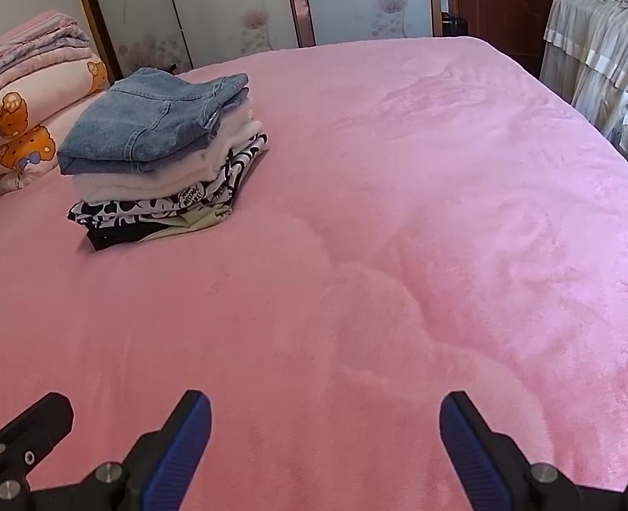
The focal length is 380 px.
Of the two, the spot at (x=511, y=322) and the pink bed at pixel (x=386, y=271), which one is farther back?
pink bed at pixel (x=386, y=271)
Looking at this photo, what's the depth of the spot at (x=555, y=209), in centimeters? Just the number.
45.0
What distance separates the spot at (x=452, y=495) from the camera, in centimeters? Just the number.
23.7
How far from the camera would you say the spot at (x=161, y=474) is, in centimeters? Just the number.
7.4
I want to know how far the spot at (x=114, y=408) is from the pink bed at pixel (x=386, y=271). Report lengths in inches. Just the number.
13.5
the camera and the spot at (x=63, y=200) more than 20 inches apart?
Yes
